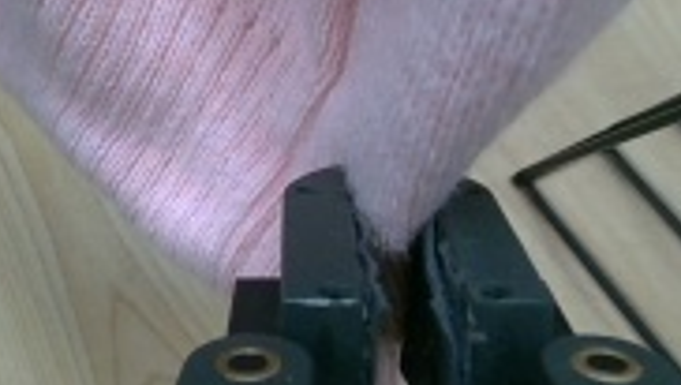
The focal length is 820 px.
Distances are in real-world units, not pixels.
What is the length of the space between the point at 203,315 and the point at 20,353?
0.177 ft

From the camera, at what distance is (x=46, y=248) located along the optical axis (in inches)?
9.95

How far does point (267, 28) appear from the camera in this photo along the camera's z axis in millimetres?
126

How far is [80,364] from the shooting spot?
231 millimetres

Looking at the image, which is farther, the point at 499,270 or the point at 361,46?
the point at 361,46

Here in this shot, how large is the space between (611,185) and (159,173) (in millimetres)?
171

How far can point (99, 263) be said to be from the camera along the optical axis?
9.83 inches

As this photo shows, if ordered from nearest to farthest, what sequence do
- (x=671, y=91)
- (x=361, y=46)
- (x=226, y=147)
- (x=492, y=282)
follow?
(x=492, y=282) < (x=361, y=46) < (x=226, y=147) < (x=671, y=91)

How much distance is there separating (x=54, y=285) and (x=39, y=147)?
0.179ft

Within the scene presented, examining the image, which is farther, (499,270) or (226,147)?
(226,147)

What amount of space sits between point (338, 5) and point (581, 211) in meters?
0.17

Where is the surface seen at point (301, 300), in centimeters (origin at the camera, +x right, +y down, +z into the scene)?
(-0.4, 1.0, 7.7)

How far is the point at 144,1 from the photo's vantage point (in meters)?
0.13

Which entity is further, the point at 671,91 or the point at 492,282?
the point at 671,91

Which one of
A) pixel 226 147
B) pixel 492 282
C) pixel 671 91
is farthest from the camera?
pixel 671 91

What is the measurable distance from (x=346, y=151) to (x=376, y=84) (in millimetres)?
14

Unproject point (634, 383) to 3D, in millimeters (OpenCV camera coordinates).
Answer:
(24, 16, 67)

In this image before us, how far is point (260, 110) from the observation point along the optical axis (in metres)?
0.13

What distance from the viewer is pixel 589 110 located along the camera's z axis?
0.28 metres

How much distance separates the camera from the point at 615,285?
244 mm

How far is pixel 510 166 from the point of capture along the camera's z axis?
26.8 centimetres

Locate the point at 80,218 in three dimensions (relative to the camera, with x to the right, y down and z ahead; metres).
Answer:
(-0.084, 0.008, 0.259)
